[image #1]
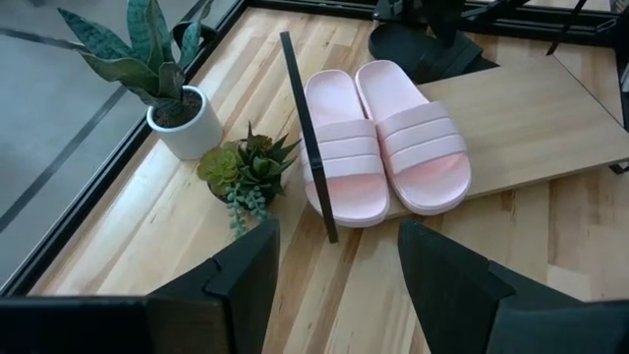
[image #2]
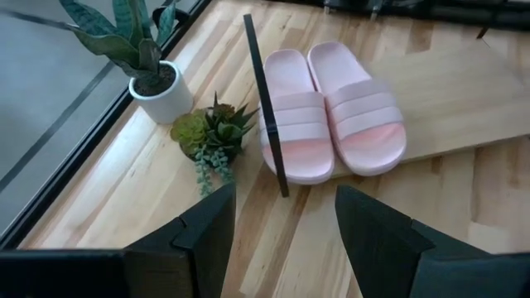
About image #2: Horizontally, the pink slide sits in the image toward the right.
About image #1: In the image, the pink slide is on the right.
